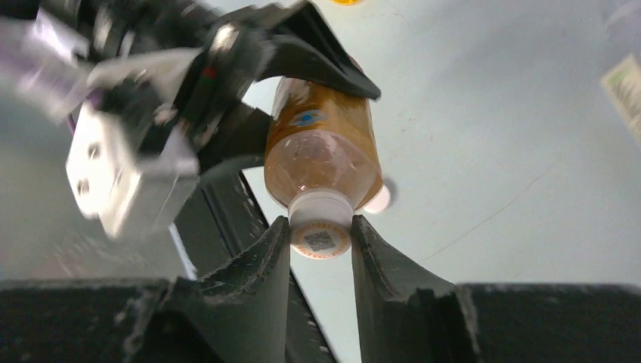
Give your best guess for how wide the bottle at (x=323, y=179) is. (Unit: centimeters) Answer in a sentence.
The span of the bottle at (x=323, y=179) from edge to edge is 6.4cm.
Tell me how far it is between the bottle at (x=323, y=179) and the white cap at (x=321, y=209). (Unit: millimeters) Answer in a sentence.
The white cap at (x=321, y=209) lies at a distance from the bottle at (x=323, y=179) of about 20mm.
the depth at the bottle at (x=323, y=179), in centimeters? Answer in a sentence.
From where the picture was taken, the bottle at (x=323, y=179) is about 15.5cm away.
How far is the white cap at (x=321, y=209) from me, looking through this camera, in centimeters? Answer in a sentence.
The camera is separated from the white cap at (x=321, y=209) by 14.0cm.
